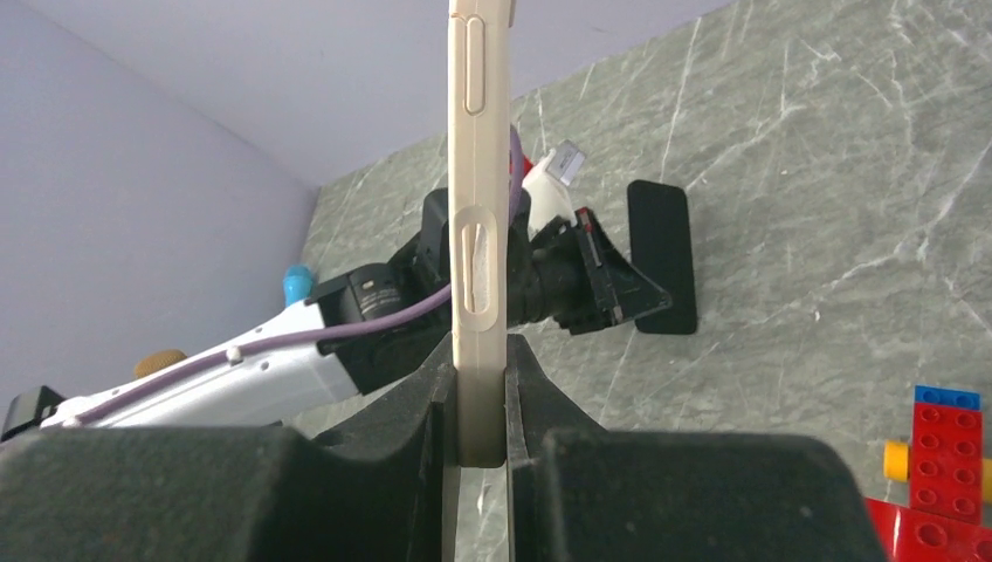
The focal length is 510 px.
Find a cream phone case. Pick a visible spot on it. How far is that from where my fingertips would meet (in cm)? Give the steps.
Where the fingertips would meet: pixel (485, 342), depth ≈ 14.9 cm
Cream phone case: pixel (480, 73), depth ≈ 10.2 cm
Ahead = object depth − fingertip depth = 10.2 − 14.9 = -4.7 cm
Right of the fingertips ≈ 0.1 cm
Down from the fingertips ≈ -6.0 cm
Total distance = √(ahead² + right² + down²) = √((-4.7)² + 0.1² + (-6.0)²) = 7.6 cm
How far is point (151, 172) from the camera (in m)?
0.841
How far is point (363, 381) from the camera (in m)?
0.340
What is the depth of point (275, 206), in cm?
102.3
